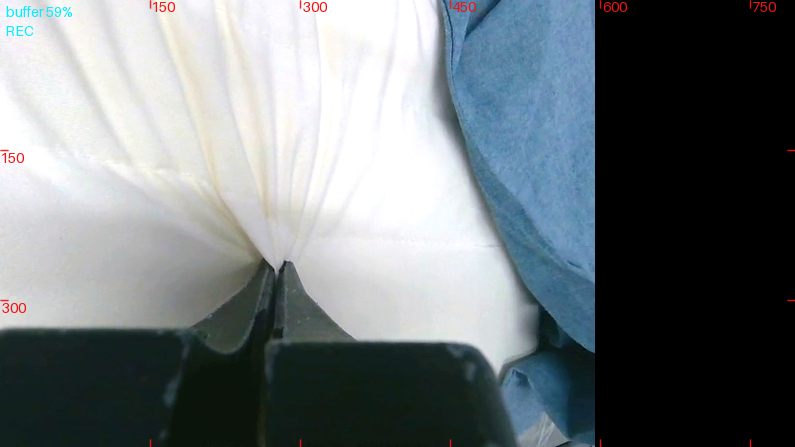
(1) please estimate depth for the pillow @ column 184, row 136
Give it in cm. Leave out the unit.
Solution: 13.1
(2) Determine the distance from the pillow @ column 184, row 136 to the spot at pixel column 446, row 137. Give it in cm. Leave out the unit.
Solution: 14.2
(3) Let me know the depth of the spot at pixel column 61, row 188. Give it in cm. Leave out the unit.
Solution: 11.5
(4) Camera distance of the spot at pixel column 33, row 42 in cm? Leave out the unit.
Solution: 10.9
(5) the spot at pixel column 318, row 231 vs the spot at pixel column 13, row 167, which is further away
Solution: spot at pixel column 318, row 231
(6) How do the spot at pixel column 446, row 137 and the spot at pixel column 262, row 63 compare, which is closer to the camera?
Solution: spot at pixel column 262, row 63
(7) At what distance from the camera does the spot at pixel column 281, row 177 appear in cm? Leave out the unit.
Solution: 15.1
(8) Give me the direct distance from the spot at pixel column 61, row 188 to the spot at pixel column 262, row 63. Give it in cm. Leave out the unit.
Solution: 8.4
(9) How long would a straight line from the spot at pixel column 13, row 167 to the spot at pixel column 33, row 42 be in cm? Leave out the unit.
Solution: 3.7
